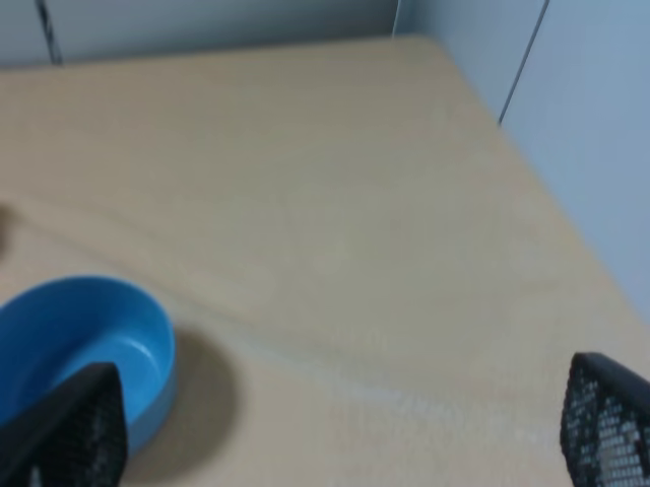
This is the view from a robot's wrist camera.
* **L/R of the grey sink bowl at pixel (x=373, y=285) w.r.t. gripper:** Not found
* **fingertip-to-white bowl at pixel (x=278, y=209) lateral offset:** Not in frame
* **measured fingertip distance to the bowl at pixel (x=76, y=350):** 337 mm
